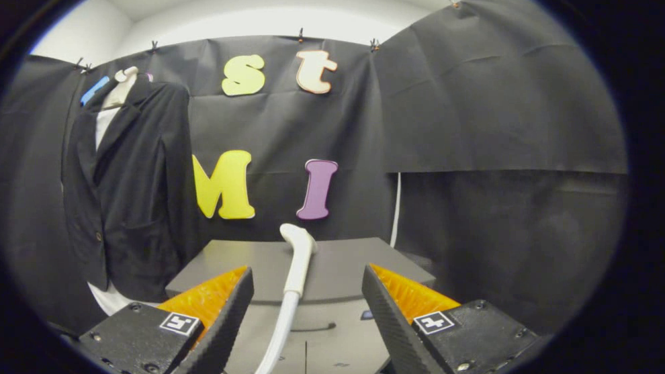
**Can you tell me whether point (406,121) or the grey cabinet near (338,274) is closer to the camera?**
The grey cabinet near (338,274).

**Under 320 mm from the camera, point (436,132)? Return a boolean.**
False

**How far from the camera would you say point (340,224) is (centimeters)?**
95.9 cm.

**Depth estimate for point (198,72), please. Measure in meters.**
0.717 m.

